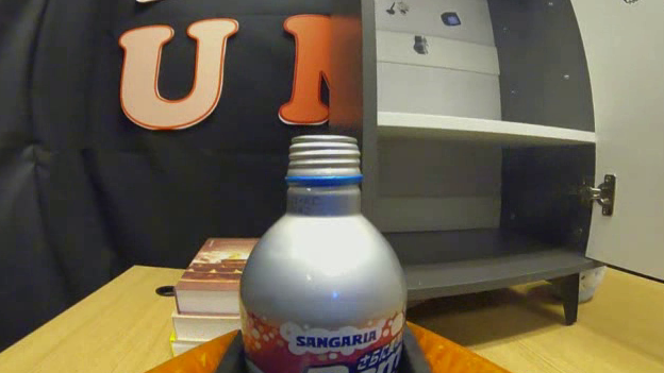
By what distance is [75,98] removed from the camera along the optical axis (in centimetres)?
65.3

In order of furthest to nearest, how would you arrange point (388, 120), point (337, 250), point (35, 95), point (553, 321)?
point (35, 95) > point (553, 321) > point (388, 120) > point (337, 250)

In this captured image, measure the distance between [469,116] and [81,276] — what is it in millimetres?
1006

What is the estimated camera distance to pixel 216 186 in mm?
716

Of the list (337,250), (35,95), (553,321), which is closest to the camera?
(337,250)

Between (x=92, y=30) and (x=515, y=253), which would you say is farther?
(x=92, y=30)

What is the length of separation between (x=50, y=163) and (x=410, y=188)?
2.725ft

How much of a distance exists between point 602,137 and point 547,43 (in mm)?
221

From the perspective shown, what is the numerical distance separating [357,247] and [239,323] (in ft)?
1.062

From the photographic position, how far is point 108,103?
0.671m

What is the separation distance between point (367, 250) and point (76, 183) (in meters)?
0.861

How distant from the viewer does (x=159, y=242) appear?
2.381ft

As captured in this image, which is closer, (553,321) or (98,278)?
(553,321)

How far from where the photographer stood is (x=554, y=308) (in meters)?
0.478

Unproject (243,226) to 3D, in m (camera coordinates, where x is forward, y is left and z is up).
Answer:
(0.735, 0.197, -0.103)

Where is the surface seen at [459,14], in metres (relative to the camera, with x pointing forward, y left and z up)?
(0.593, -0.271, 0.407)

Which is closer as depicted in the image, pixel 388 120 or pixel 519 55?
pixel 388 120

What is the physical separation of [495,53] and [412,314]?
59.8 centimetres

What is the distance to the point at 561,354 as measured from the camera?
33.2 centimetres

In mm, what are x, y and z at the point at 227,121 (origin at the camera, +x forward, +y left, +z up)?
(697, 226, 159)

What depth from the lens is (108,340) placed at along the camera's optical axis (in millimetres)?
352

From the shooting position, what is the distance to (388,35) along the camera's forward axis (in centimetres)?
57.9

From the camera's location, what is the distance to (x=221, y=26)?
26.34 inches
